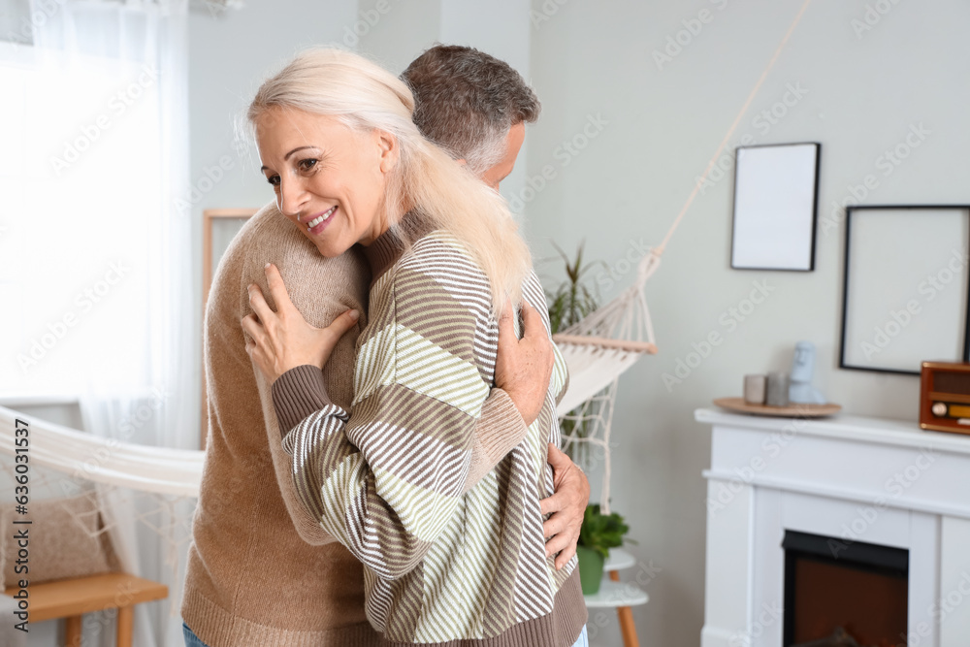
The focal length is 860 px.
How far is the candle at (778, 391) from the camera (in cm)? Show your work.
Endpoints: (777, 371), (777, 406)
Physical size ≈ 10.5 cm
Size in the image = 406 − 371 = 35 px
Depth = focal length × physical size ÷ size in the image = 860 × 10.5 ÷ 35 = 258.0 cm
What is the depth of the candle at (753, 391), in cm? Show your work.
Endpoints: (755, 374), (755, 404)
Physical size ≈ 9.4 cm
Size in the image = 404 − 374 = 30 px
Depth = focal length × physical size ÷ size in the image = 860 × 9.4 ÷ 30 = 269.5 cm
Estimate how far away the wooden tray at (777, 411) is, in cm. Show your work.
Endpoints: (713, 402), (840, 410)
Physical size ≈ 37.4 cm
Size in the image = √((840 − 713)² + (410 − 402)²) = 127 px
Depth = focal length × physical size ÷ size in the image = 860 × 37.4 ÷ 127 = 253.3 cm
